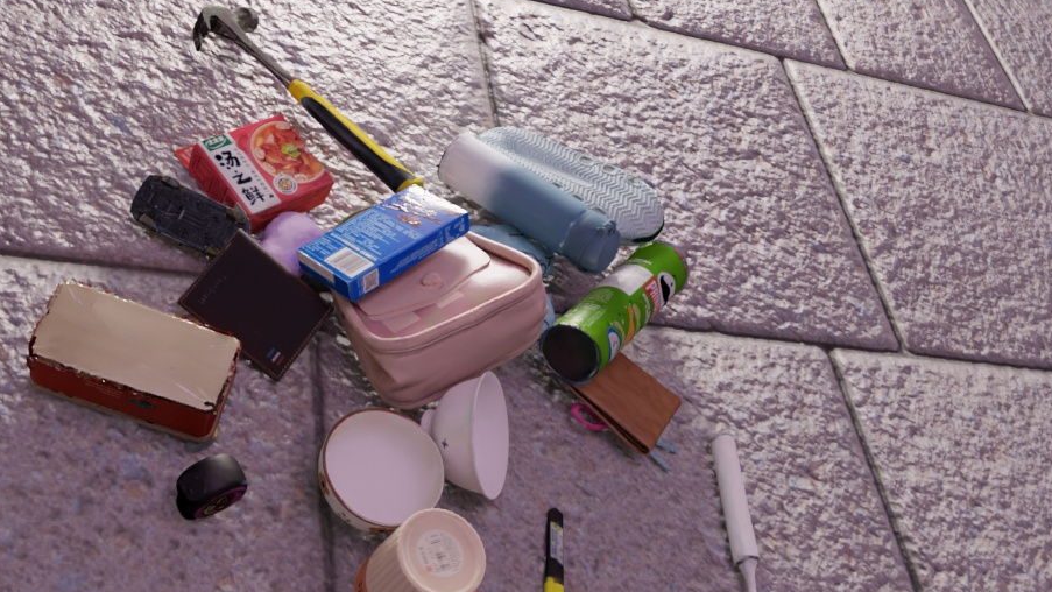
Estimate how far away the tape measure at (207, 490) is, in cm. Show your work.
Edges: (176, 504), (243, 470)
Actual span: about 6.4 cm
Span in pixels = sqrt((243 - 176)^2 + (504 - 470)^2) = 75 px
Focal length: about 1070 px
Depth = focal length * actual span / span in pixels = 1070 * 6.4 / 75 = 91.3 cm
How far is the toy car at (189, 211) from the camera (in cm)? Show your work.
Edges: (144, 179), (248, 228)
Actual span: about 11.3 cm
Span in pixels = sqrt((248 - 144)^2 + (228 - 179)^2) = 115 px
Depth = focal length * actual span / span in pixels = 1070 * 11.3 / 115 = 105.1 cm
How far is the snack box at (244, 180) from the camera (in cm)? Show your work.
Edges: (174, 151), (332, 183)
Actual span: about 16.9 cm
Span in pixels = sqrt((332 - 174)^2 + (183 - 151)^2) = 161 px
Depth = focal length * actual span / span in pixels = 1070 * 16.9 / 161 = 112.3 cm
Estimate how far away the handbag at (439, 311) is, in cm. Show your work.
Edges: (356, 357), (542, 272)
Actual span: about 20.6 cm
Span in pixels = sqrt((542 - 356)^2 + (357 - 272)^2) = 205 px
Depth = focal length * actual span / span in pixels = 1070 * 20.6 / 205 = 107.5 cm
